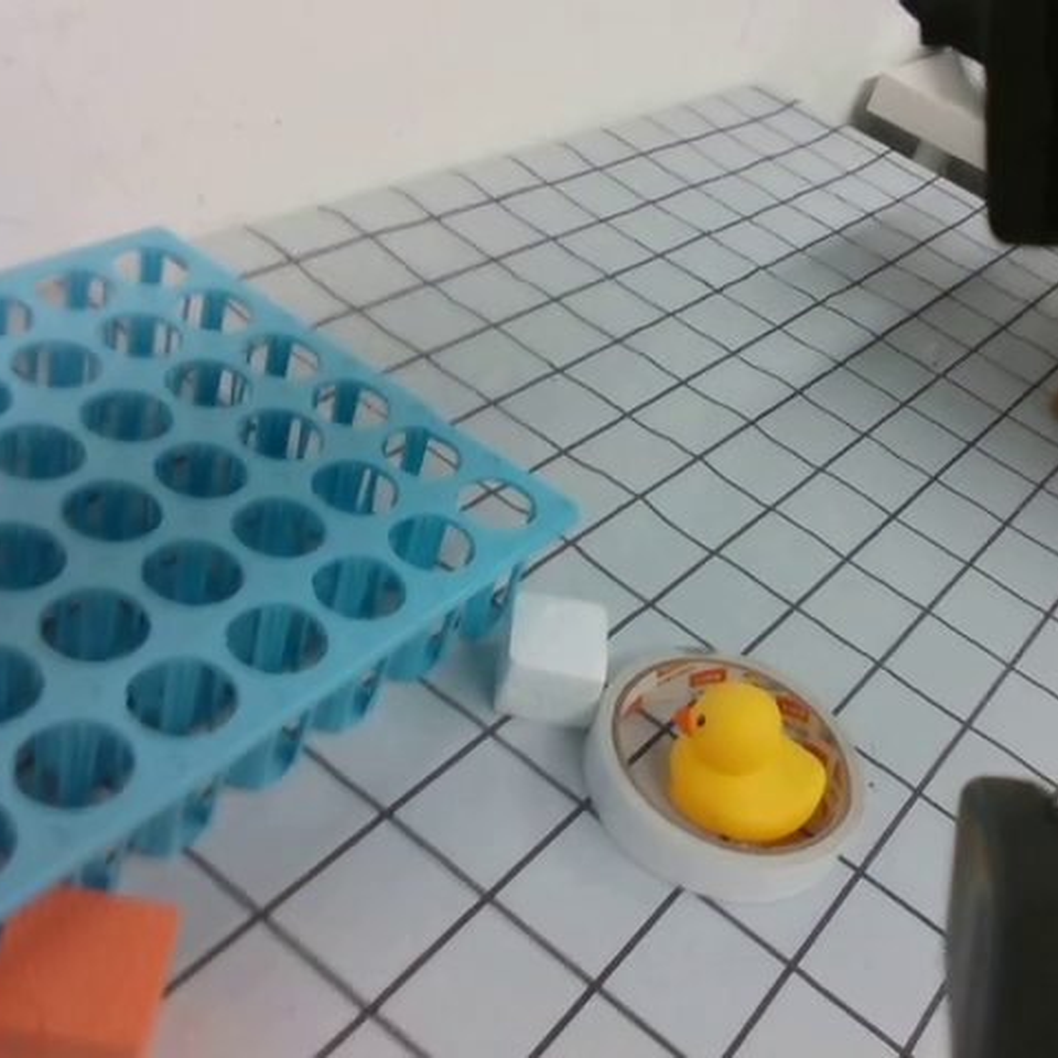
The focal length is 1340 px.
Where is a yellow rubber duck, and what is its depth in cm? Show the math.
Pixel: (746, 783)
Edge pixels: (688, 706), (785, 834)
Apparent size = sqrt((785 - 688)**2 + (834 - 706)**2) = 161 px
Real size ~ 5.0 cm
Depth = focal length * real size / apparent size = 1340 * 5.0 / 161 = 41.6 cm
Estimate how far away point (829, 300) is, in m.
0.775
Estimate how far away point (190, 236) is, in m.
0.621
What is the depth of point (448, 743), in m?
0.430
